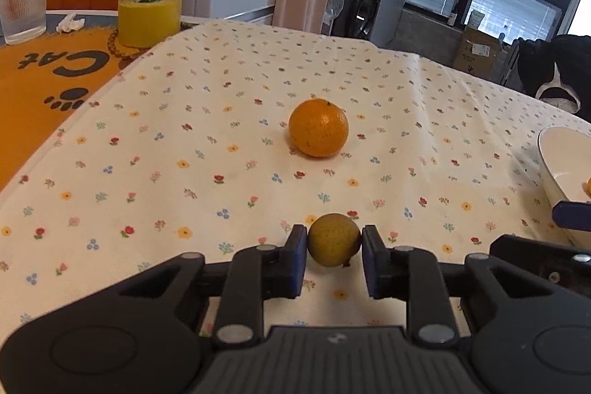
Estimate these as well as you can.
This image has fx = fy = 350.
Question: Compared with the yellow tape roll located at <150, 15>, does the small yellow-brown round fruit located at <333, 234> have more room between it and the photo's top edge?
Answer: yes

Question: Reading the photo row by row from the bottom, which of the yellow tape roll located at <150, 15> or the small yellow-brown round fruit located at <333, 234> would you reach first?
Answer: the small yellow-brown round fruit

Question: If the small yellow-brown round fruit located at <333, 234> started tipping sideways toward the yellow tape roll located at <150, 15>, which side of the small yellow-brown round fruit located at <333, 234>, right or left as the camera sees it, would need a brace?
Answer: left

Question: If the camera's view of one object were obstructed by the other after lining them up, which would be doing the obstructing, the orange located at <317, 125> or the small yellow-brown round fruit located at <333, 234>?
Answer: the small yellow-brown round fruit

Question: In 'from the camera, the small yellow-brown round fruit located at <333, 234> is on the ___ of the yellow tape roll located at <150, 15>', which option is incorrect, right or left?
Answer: left

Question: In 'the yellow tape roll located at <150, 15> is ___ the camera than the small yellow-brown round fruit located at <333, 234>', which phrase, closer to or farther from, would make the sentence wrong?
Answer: closer to

